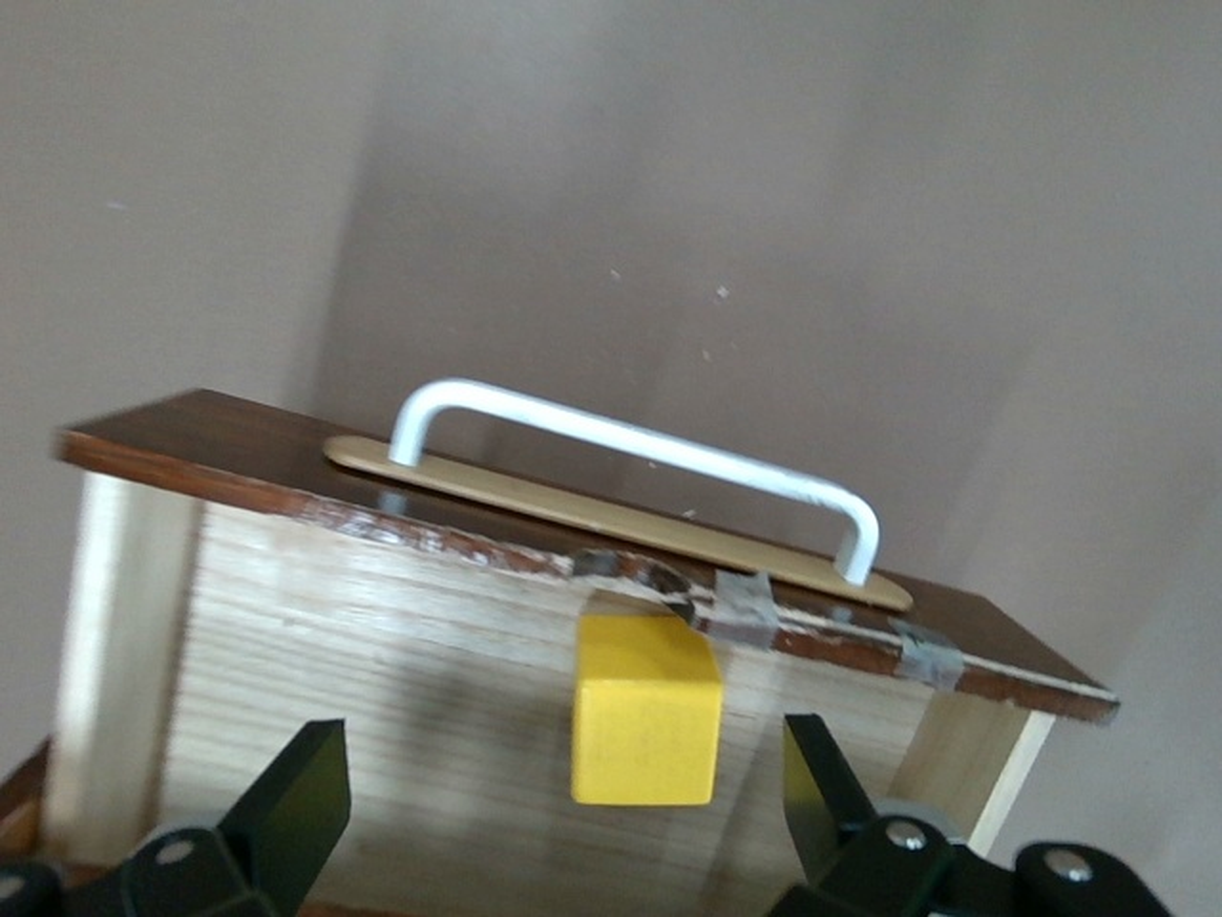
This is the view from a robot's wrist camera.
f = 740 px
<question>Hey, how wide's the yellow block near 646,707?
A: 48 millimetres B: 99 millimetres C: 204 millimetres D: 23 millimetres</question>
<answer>A</answer>
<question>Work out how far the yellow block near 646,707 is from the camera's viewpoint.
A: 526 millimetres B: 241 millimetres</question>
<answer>B</answer>
